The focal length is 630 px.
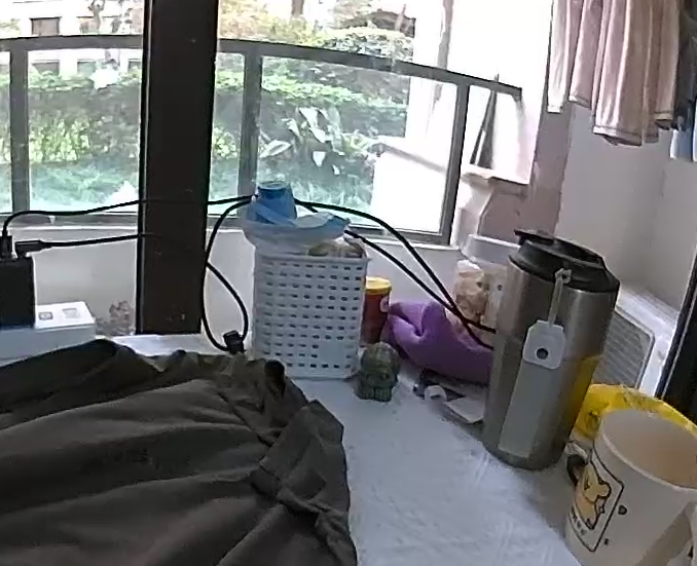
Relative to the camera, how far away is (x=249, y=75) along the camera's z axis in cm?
202.1

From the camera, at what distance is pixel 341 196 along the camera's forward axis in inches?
90.06

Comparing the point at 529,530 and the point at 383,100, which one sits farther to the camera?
the point at 383,100

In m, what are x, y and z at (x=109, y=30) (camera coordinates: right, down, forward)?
(-0.681, -0.821, 1.782)

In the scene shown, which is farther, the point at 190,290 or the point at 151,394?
the point at 190,290

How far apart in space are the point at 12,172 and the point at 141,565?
1961 millimetres

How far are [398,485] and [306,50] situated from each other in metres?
1.885

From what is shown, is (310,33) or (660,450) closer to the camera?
(660,450)

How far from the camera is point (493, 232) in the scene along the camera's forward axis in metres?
2.256

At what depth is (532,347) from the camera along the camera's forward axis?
1.401 ft

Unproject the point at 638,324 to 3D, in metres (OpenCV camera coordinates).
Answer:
(1.022, 0.090, 2.050)

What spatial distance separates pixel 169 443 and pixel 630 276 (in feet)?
7.701

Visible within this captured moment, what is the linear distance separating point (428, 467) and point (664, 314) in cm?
195.7

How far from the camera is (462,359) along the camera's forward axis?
0.560 meters

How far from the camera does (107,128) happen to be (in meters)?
1.941

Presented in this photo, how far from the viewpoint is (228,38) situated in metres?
1.959

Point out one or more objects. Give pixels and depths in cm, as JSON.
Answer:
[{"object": "white lattice basket", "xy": [307, 315], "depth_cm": 54.9}, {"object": "white-covered tabletop", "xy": [446, 531], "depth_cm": 38.3}, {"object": "steel tumbler", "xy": [539, 356], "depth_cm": 42.7}, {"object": "dark olive-brown garment", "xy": [14, 531], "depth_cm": 30.0}]

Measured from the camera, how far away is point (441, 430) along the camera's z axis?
505 millimetres
